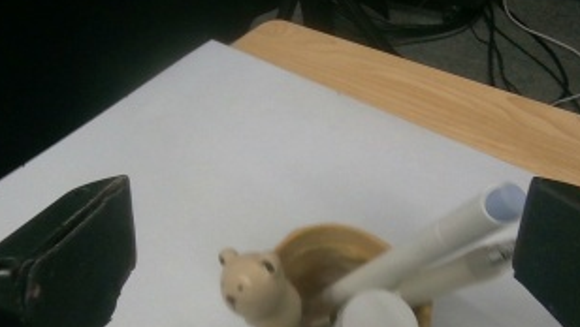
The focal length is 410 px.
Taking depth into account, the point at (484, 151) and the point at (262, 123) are 0.19 m apart.
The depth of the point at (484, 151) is 0.33 m.
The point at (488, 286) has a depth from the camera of 0.24 m.
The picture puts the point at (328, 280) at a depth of 0.21 m.
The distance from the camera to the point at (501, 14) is 1.52 m.
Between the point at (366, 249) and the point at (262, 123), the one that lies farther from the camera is the point at (262, 123).
